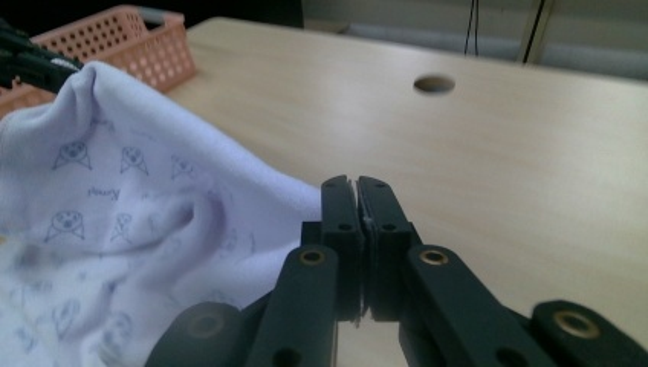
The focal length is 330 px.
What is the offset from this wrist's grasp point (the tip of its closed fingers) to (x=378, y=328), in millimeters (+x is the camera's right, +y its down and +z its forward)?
(26, 86, 100)

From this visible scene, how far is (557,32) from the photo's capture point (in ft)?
3.988

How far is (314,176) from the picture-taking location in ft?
1.058

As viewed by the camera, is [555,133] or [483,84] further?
[483,84]

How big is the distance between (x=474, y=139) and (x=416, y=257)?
0.964ft

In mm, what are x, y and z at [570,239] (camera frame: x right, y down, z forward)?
(177, 40, 236)

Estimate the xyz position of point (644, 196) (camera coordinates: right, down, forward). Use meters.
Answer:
(0.245, 0.010, 0.252)

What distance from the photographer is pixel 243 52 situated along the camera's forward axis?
56.8 centimetres

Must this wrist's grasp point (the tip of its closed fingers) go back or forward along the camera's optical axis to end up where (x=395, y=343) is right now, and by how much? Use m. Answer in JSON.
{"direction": "forward", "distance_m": 0.092}

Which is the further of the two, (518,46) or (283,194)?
(518,46)

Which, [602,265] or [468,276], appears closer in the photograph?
[468,276]

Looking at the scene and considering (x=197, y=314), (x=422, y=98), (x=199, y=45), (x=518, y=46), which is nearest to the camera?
(x=197, y=314)

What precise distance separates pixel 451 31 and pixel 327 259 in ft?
5.283

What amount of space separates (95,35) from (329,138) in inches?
19.53

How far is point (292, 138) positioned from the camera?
372 millimetres

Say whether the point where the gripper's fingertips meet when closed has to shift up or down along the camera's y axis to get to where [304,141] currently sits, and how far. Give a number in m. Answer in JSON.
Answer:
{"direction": "up", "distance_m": 0.052}

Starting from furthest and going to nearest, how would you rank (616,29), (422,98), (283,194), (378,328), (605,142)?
(616,29) > (422,98) > (605,142) > (378,328) > (283,194)

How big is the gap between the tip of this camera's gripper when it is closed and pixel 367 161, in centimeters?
21.9

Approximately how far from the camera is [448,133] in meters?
0.339

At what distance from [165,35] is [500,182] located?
474 millimetres

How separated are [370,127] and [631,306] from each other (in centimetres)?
25.2

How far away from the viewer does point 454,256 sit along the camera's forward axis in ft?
0.227

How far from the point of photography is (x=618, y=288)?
207mm

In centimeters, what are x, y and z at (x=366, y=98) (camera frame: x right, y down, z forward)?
(5.2, -10.4, 40.8)

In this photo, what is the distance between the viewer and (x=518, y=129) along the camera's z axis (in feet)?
1.076

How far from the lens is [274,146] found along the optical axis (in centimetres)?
36.6

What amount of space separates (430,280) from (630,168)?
31.7 centimetres
